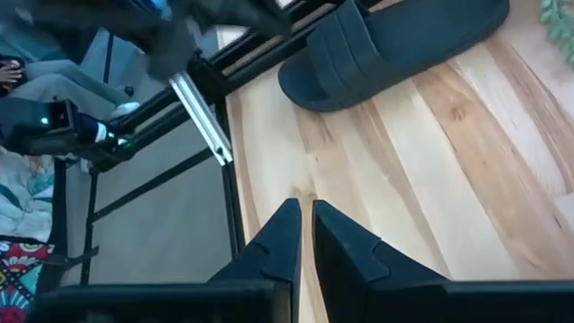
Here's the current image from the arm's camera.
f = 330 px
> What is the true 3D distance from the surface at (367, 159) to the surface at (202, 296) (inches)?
~12.2 inches
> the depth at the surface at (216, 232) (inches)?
~59.0 inches
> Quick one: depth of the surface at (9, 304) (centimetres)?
~169.3 centimetres
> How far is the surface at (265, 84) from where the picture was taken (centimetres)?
~44.8 centimetres
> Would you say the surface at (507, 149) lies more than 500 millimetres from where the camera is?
no
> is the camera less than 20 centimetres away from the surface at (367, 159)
no
